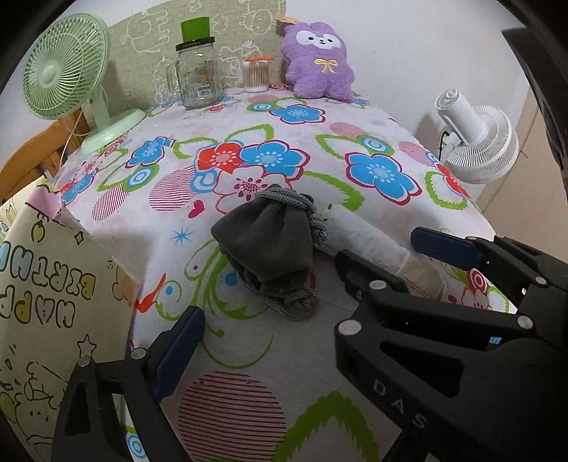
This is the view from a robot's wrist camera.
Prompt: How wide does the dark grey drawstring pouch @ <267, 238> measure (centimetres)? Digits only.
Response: 5.7

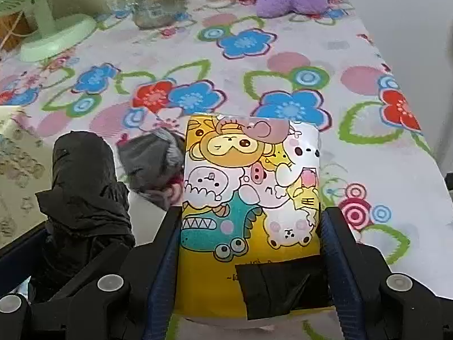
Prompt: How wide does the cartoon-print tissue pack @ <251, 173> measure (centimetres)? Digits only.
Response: 4.4

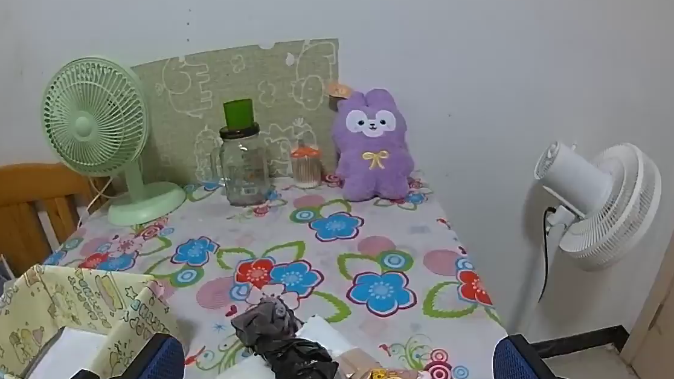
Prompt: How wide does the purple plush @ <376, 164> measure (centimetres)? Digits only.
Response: 12.4

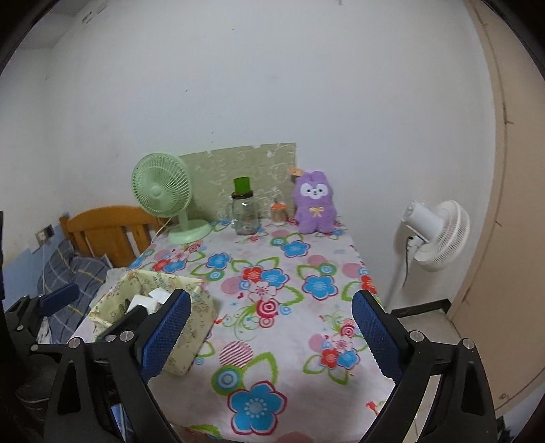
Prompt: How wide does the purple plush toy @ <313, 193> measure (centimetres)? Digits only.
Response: 12.2

